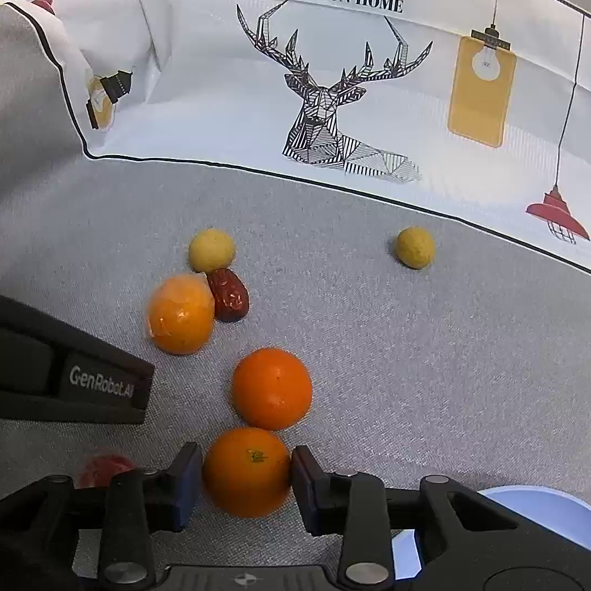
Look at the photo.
Tell me whether the dark red date has to head closer to the camera or farther from the camera to reach the orange located at (246, 469).
Closer.

As seen in the frame, should the pale yellow ball-shaped fruit located at (212, 248) be carried up or down to reach the orange located at (246, 469)?
Down.

Is the light blue plate located at (557, 511) found to the left or right of the dark red date in this wrist-cam image?
Right.

With the light blue plate located at (557, 511) as reference, answer right or left: where is the pale yellow ball-shaped fruit located at (212, 248) in the image?
Left.

Compared to the light blue plate located at (557, 511), is the orange located at (246, 469) more to the left or to the right in this photo?
Left.

